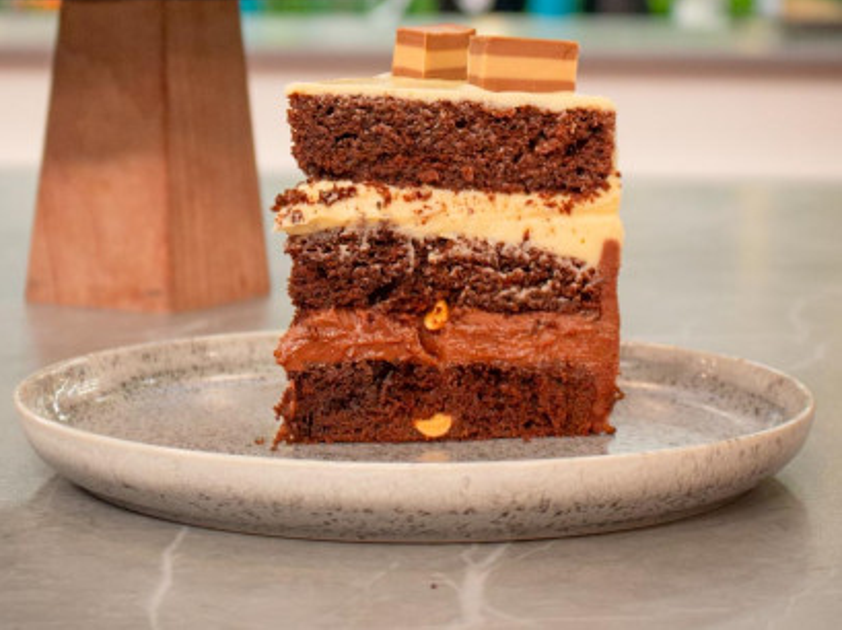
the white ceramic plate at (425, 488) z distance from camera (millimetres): 807
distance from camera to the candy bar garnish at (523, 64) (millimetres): 908
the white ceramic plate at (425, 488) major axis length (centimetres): 20
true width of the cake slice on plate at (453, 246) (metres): 0.10
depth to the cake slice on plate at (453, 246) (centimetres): 91
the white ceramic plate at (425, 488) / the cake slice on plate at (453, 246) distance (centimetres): 12
